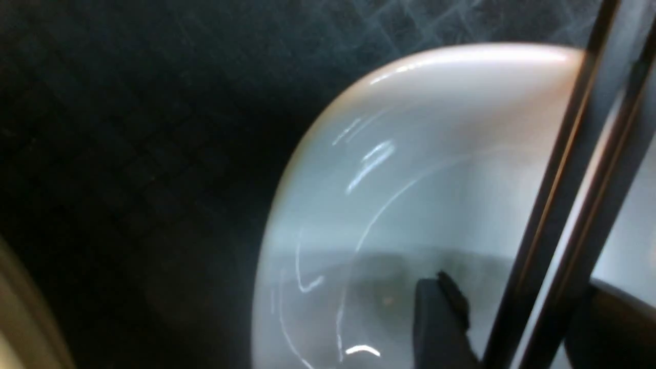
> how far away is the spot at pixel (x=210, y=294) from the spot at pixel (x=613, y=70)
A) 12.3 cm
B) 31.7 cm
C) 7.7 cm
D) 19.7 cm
A)
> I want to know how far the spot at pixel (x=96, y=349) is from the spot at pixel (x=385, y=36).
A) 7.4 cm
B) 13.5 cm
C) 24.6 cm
B)
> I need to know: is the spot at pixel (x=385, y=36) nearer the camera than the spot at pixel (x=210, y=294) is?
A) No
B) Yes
B)
